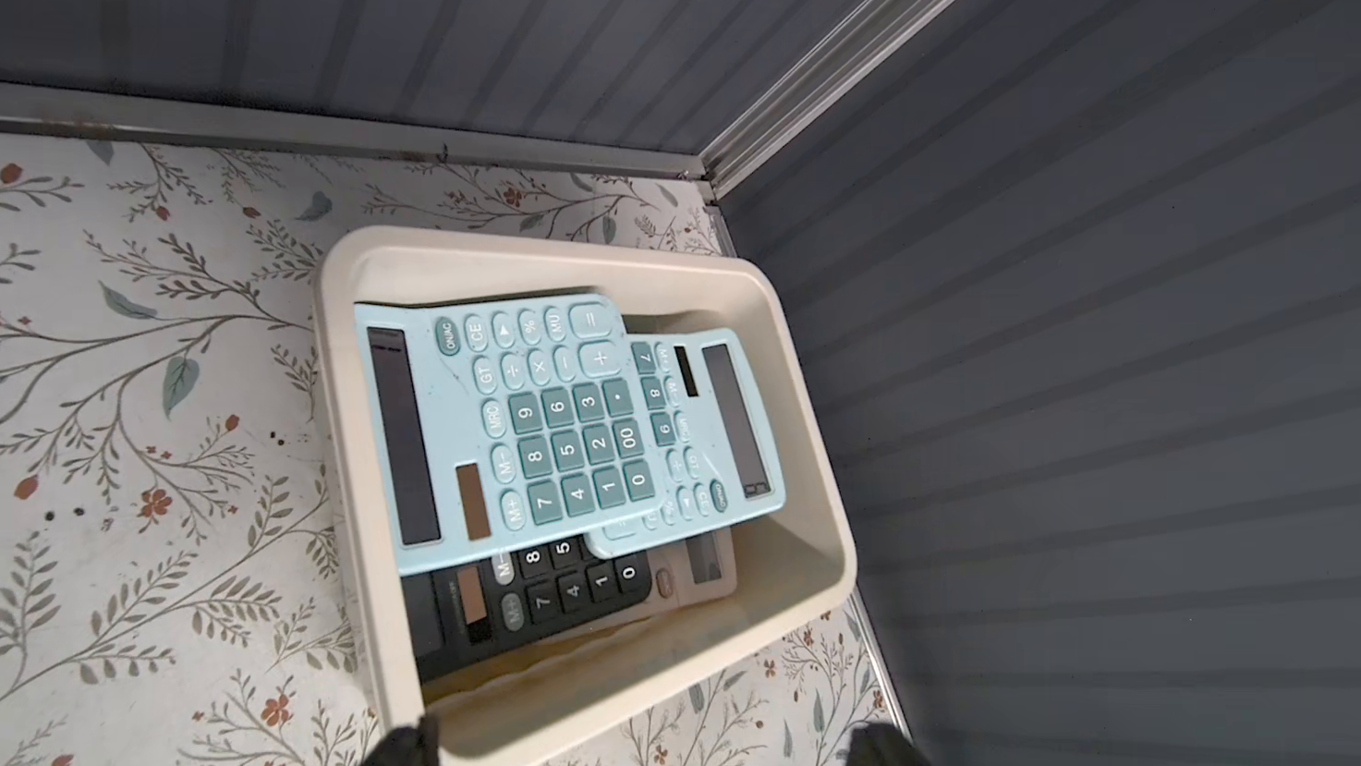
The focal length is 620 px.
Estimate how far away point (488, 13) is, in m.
0.413
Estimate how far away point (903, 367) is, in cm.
60.8
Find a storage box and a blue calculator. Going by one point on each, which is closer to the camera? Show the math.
Storage box: at (545, 711), depth ≈ 25.8 cm
Blue calculator: at (557, 425), depth ≈ 30.9 cm
Depths: 25.8 < 30.9
Closer to the camera: storage box
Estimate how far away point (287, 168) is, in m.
0.395
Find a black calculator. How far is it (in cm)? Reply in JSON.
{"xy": [515, 599], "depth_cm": 30.4}
